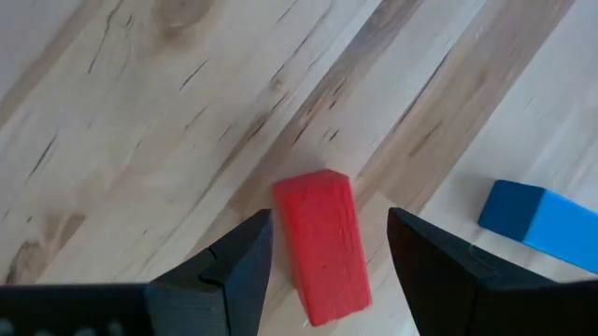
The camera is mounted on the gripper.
Sideways adjustment for the red block located at x=322, y=245? Tell me briefly. -> My estimate is 0.003 m to the left.
how far do the fingers have to go forward to get to the red block located at x=322, y=245
Tell me briefly. -> Around 0.009 m forward.
In image space from the wrist cam, does the gripper go up or down toward the red block located at x=322, y=245? Tell me briefly. -> It has to go down to point at the red block located at x=322, y=245.
